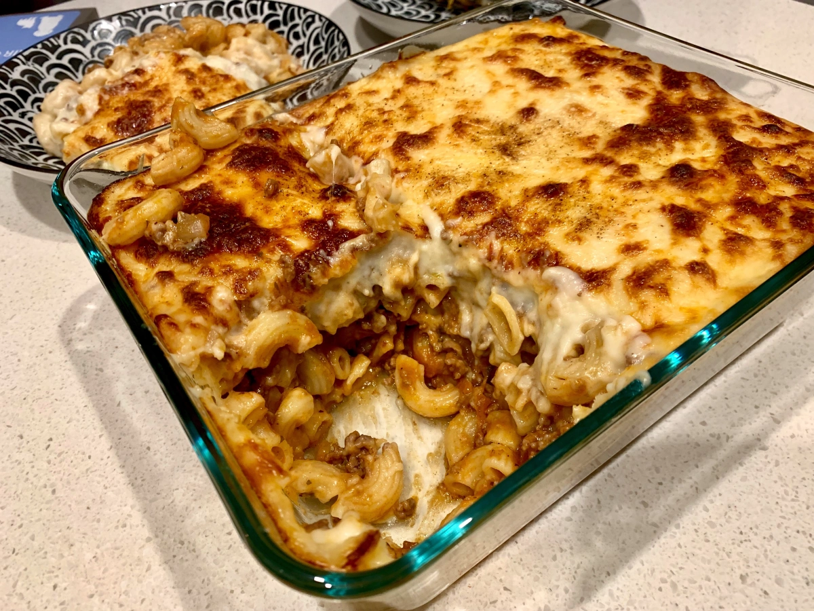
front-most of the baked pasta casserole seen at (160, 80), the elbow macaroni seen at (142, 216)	elbow macaroni
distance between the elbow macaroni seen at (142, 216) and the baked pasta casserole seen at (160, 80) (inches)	7.7
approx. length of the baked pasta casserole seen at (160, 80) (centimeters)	16.5
